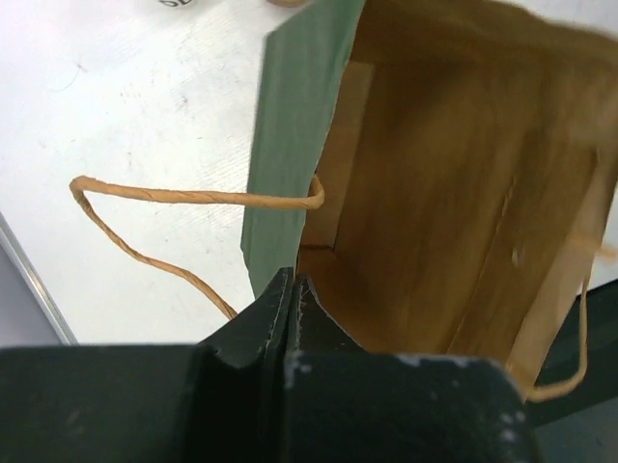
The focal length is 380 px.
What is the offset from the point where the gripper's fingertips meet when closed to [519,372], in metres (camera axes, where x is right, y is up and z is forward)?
(0.110, -0.051, 0.037)

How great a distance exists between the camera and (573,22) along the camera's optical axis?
405mm

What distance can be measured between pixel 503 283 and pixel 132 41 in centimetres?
46.6

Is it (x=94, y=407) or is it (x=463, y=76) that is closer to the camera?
(x=94, y=407)

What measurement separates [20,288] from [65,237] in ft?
0.326

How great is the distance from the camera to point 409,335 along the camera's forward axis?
25.3 centimetres

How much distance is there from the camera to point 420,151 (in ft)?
0.866

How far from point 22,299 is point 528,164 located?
59.4 cm

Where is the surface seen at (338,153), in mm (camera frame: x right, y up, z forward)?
(29, 76, 351)

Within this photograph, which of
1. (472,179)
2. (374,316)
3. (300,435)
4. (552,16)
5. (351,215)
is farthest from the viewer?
(552,16)

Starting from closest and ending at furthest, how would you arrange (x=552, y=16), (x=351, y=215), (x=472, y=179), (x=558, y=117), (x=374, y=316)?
(x=558, y=117)
(x=472, y=179)
(x=374, y=316)
(x=351, y=215)
(x=552, y=16)

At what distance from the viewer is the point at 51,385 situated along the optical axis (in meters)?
0.031

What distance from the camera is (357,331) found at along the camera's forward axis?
258mm

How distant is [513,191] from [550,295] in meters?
0.056

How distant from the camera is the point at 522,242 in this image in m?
0.191

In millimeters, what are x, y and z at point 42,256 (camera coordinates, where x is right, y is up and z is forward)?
(-346, -26, 490)

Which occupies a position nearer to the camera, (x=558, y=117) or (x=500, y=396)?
(x=500, y=396)

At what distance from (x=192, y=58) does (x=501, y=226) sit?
1.282ft

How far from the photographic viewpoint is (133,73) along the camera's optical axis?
0.446m

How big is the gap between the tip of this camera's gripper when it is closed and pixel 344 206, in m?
0.222

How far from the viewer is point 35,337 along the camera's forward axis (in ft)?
1.660

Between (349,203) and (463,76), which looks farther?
(349,203)

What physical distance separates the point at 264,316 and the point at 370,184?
245 mm

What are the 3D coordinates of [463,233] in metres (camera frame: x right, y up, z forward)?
(0.095, 0.001, 0.230)

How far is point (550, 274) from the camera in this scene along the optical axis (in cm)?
17.6

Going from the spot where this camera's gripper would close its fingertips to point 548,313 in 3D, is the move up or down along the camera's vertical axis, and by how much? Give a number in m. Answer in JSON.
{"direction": "down", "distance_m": 0.020}

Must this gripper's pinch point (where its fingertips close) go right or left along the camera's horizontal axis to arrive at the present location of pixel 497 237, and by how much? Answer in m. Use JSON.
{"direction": "right", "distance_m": 0.109}
